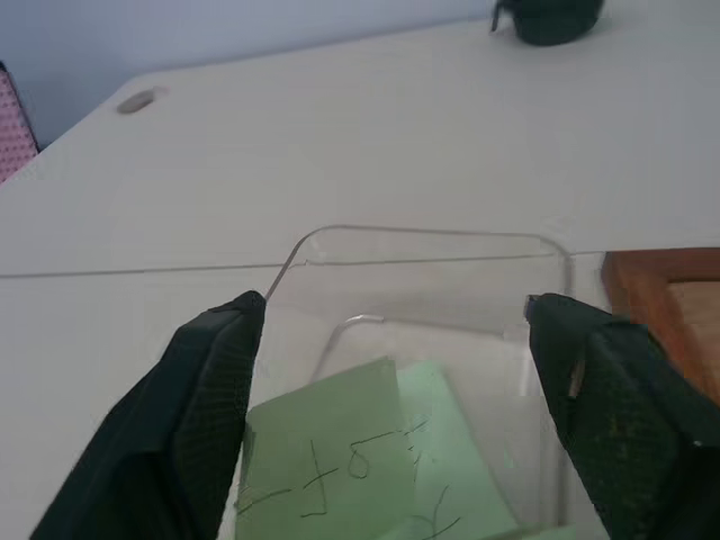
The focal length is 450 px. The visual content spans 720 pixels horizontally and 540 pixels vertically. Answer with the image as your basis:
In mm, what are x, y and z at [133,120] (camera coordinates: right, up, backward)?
(-301, 205, -584)

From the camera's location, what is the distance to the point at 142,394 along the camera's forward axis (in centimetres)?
6.1

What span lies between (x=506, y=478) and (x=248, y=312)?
0.432 feet

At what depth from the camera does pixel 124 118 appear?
1.966 feet

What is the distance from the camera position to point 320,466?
3.45 inches

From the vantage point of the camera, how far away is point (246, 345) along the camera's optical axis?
3.40 inches

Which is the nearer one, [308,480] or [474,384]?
[308,480]

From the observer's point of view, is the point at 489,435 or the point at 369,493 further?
the point at 489,435

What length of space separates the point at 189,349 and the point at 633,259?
215 mm

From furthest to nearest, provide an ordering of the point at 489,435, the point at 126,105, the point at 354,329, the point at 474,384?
the point at 126,105
the point at 354,329
the point at 474,384
the point at 489,435

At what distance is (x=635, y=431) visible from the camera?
0.06m

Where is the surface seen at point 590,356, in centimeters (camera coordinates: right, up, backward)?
(3.7, -1.3, -7.1)

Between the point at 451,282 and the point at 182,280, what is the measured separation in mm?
184

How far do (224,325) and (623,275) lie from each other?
19.7 cm

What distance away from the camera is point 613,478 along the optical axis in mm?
67

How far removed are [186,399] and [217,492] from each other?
2.0 cm

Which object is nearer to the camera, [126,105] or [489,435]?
[489,435]

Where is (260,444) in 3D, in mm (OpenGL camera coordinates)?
(-19, -33, -85)

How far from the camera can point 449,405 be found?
197 millimetres

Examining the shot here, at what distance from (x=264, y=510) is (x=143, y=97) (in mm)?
717

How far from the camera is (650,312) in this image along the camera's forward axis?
19.0 centimetres

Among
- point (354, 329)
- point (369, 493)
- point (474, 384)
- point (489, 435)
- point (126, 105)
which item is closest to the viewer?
point (369, 493)

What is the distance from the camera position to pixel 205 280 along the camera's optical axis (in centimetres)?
30.4
